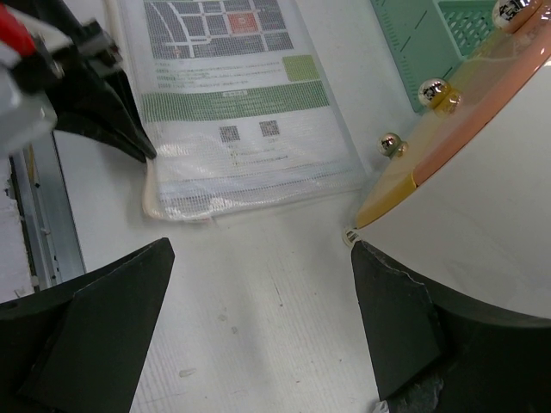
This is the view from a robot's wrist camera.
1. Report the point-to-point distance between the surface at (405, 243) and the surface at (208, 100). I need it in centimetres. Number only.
27.3
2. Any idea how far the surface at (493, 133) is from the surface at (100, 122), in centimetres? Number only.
25.0
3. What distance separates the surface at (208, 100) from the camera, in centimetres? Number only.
38.2
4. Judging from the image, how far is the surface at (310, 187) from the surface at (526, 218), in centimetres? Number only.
22.3
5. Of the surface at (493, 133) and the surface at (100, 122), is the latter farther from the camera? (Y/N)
Y
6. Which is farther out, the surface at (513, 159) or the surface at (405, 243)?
surface at (405, 243)
